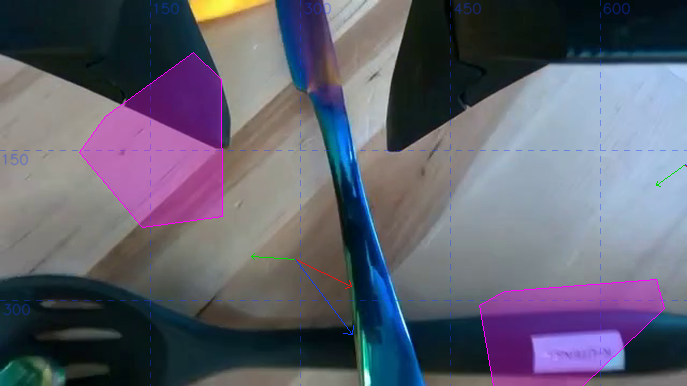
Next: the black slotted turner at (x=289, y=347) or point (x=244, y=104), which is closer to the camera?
The black slotted turner at (x=289, y=347), I think.
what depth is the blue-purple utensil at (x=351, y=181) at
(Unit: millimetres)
It's 126 mm away.
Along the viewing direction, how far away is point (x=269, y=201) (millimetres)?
I'd say 137 mm.
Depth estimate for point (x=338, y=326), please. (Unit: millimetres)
About 117 mm.
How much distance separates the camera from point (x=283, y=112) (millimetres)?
Maybe 146 mm.
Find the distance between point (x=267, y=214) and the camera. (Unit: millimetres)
The camera is 136 mm from point (x=267, y=214).
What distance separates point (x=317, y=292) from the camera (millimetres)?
Close to 128 mm.
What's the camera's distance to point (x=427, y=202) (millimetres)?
Looks like 135 mm.
